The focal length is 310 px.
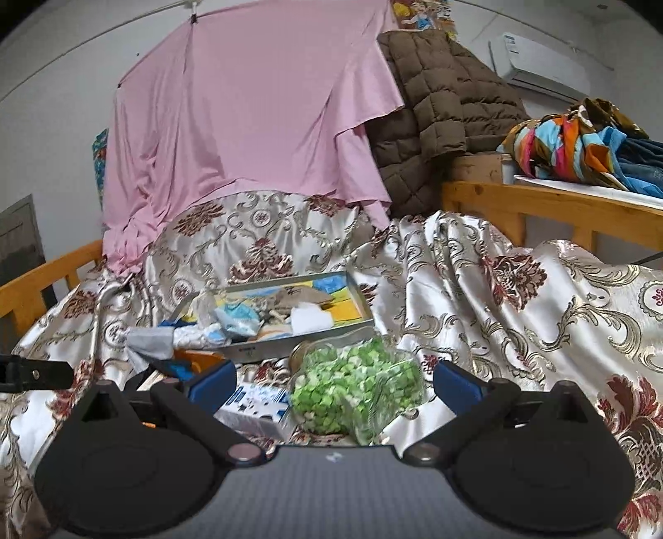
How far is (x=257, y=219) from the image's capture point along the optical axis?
0.769 meters

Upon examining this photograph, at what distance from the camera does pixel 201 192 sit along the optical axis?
104.9 cm

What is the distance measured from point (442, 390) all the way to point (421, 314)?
0.341 m

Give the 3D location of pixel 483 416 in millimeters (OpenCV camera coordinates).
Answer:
(37, 32, 66)

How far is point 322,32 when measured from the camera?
0.950m

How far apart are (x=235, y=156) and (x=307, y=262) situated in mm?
598

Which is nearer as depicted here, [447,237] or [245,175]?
[447,237]

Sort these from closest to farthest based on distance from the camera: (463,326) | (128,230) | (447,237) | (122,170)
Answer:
(463,326) < (447,237) < (128,230) < (122,170)

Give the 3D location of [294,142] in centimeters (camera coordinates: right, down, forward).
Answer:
(-15.4, -55.6, 106.7)

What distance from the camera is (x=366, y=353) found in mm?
341

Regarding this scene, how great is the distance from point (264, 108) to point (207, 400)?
3.917ft

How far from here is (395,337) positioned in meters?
0.434

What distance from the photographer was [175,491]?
38mm

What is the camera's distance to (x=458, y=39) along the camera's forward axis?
1083 mm

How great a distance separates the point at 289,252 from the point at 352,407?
0.506 meters

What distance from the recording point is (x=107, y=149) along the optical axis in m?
0.912
